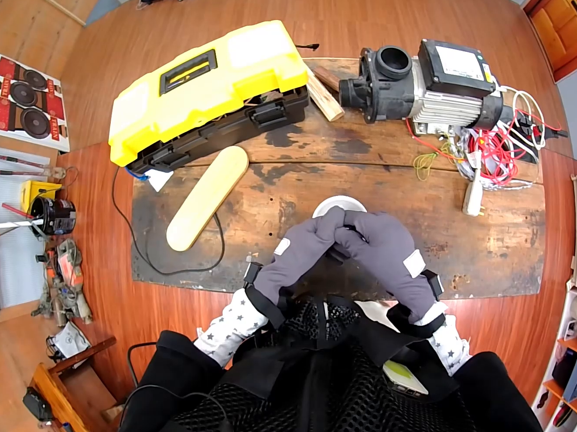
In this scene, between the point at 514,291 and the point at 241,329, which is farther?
the point at 514,291

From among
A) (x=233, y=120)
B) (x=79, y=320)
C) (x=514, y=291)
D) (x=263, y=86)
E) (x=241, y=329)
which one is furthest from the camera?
(x=79, y=320)

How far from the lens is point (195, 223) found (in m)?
0.610

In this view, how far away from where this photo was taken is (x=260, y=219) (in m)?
0.604

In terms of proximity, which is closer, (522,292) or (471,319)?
(522,292)

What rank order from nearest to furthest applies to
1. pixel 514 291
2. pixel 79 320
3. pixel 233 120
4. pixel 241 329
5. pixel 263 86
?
pixel 241 329
pixel 263 86
pixel 233 120
pixel 514 291
pixel 79 320

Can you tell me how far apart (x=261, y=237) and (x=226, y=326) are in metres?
0.268

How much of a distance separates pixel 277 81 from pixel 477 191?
0.486m

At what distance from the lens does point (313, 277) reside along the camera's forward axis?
59.3 centimetres

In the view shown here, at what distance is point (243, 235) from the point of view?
0.606 m

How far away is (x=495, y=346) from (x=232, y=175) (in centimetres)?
202.3

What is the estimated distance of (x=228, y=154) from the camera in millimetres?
609

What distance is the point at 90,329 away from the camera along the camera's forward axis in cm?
150.0

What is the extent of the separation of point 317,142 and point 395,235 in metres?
0.325

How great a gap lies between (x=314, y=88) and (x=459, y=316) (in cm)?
149.9

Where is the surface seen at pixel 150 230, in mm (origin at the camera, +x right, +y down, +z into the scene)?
(-363, 32, 636)

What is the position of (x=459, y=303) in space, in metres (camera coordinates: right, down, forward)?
(0.997, 0.495, 1.263)

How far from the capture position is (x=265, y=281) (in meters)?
0.381

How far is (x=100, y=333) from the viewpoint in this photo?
153.0cm

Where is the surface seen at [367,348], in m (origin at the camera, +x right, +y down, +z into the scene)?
(0.087, 0.145, 0.260)

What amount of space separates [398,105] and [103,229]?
187.1 centimetres

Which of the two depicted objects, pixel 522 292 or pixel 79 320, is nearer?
pixel 522 292

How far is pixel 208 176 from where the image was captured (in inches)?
24.12
